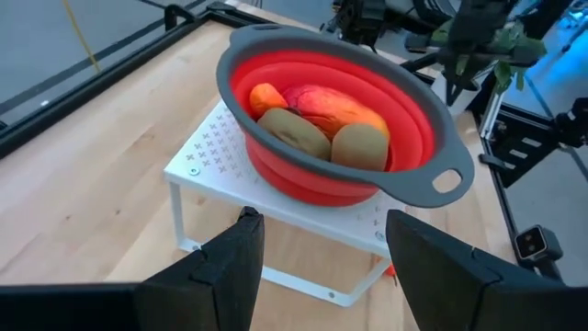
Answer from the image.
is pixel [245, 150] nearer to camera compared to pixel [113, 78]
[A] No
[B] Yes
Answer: B
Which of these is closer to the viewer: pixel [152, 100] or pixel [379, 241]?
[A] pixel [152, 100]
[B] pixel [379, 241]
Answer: B
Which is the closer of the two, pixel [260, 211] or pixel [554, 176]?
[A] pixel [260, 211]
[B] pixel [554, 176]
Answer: A
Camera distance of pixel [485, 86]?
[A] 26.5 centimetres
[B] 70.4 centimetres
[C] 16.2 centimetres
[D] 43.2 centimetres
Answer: B
